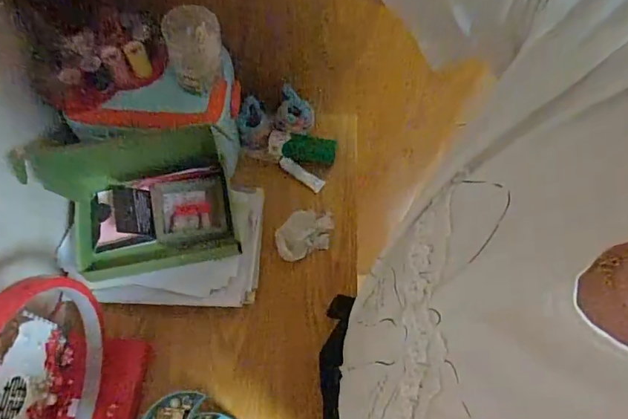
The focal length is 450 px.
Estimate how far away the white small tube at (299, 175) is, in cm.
70.6
